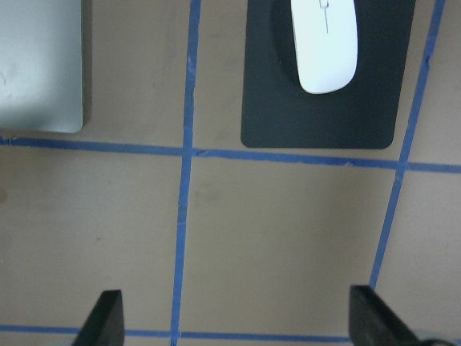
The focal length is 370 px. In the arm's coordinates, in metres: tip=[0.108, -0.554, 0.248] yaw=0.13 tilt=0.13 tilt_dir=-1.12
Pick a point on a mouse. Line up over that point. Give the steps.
Mouse: pixel (325, 24)
Where the gripper would land: (207, 162)
Offset right in the picture ≈ 0.108 m
Offset up in the picture ≈ 0.135 m
Picture right, in the arm's axes = (cos(yaw), sin(yaw)) = (cos(0.13), sin(0.13)) = (0.992, 0.130)
Picture up, in the arm's axes = (-sin(yaw), cos(yaw)) = (-0.130, 0.992)
Move = offset right × picture right + offset up × picture up = 0.108 × (0.992, 0.130) + 0.135 × (-0.130, 0.992) = (0.090, 0.148) m
Goal = tip + move = (0.108, -0.554) + (0.090, 0.148) = (0.198, -0.406) m
Distance to move = √(0.090² + 0.148²) = 0.173 m
Lined up before moving (within 0.02 m)? 0.173 ≥ 0.02, so no
